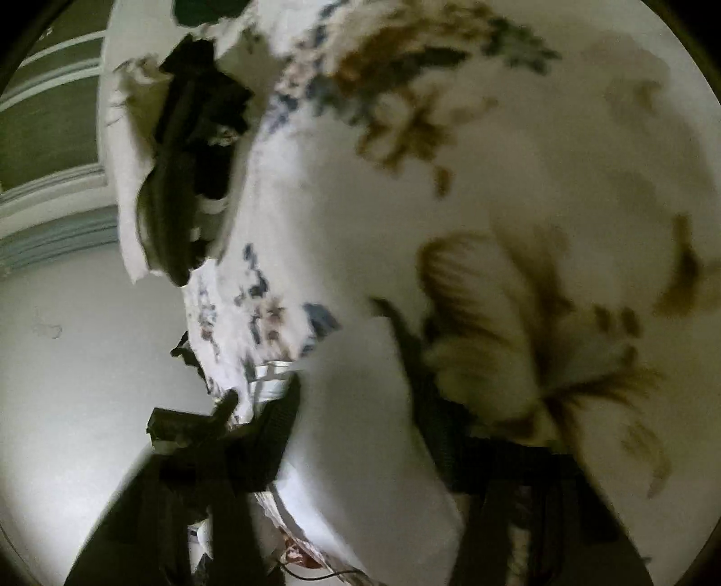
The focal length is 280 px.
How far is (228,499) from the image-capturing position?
1.89 inches

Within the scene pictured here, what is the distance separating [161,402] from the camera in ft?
4.772

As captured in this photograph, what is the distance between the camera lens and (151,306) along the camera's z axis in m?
1.510

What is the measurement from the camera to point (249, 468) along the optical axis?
66 mm

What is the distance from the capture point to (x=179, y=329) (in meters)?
1.598

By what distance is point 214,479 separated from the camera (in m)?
0.053

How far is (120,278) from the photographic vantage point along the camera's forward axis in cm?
139.7
